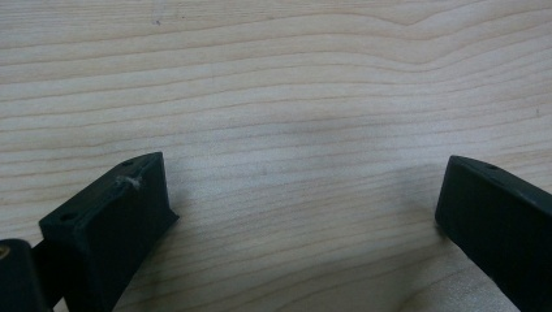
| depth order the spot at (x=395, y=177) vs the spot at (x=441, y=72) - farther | The spot at (x=441, y=72). |
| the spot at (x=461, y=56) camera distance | 0.129m. |
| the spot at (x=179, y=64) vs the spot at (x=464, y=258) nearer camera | The spot at (x=464, y=258). |
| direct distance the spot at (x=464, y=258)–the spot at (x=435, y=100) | 0.063m. |
